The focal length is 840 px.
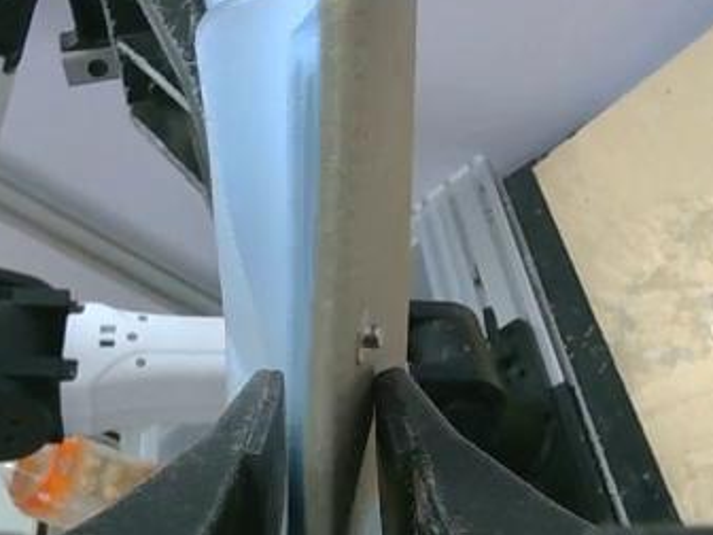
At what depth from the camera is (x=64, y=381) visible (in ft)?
1.442

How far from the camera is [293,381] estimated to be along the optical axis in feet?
0.415

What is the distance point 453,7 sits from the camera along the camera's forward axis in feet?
2.202

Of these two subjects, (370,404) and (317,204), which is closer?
(317,204)

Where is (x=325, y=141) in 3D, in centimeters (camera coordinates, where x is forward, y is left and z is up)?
(11.3, 0.4, 1.7)

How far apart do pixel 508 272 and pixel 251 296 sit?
0.575m

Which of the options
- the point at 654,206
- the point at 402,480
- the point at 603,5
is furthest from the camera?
the point at 603,5

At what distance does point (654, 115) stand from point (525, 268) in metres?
0.156

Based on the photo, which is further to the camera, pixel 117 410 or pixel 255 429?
pixel 117 410

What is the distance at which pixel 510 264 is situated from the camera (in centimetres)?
69.7

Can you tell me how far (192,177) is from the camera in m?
0.223

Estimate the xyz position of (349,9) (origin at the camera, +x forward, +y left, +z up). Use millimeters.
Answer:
(109, 1, 33)

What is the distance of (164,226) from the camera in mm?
788

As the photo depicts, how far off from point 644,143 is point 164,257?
45.2 cm

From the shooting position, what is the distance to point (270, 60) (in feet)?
0.383

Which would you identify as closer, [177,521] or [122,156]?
[177,521]

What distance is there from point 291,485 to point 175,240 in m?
0.699

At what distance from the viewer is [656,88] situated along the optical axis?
0.676 meters

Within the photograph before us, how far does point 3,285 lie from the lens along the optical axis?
45.8 cm

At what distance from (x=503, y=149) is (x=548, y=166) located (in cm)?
6.1

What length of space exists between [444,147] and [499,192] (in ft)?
0.218

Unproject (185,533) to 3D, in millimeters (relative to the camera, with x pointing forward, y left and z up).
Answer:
(76, 16, -25)

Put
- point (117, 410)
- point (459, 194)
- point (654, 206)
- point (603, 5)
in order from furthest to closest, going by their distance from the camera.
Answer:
point (459, 194), point (603, 5), point (654, 206), point (117, 410)
